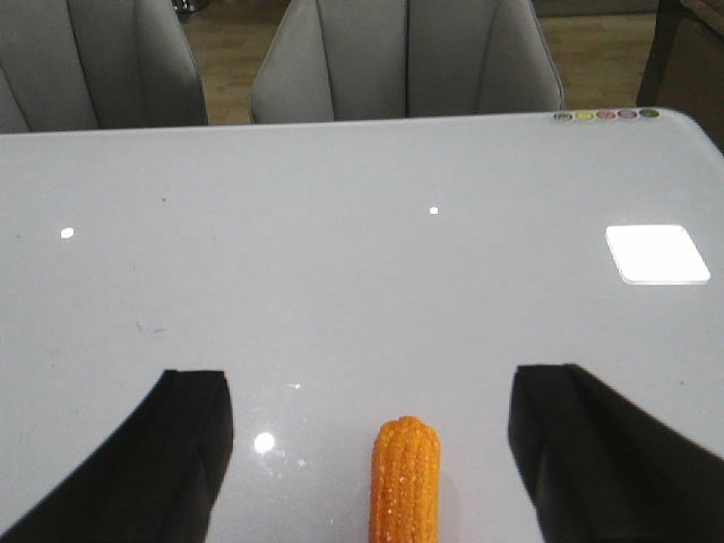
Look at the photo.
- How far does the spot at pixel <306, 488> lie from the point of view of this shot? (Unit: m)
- 0.40 m.
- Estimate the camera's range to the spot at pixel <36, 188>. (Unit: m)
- 0.72 m.
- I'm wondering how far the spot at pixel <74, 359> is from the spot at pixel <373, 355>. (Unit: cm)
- 27 cm.
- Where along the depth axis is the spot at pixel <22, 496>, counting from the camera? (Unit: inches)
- 16 in.
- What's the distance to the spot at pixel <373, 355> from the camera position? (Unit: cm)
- 49 cm.
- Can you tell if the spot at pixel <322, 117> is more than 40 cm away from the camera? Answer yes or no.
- Yes.
